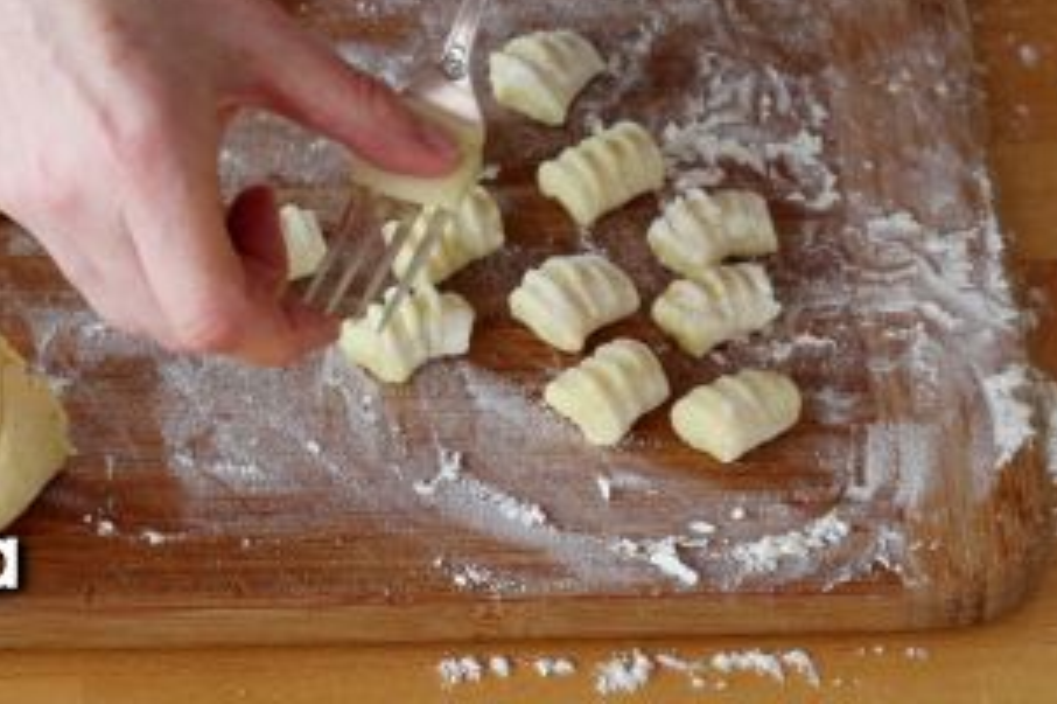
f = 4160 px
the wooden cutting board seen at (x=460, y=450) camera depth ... 44 inches
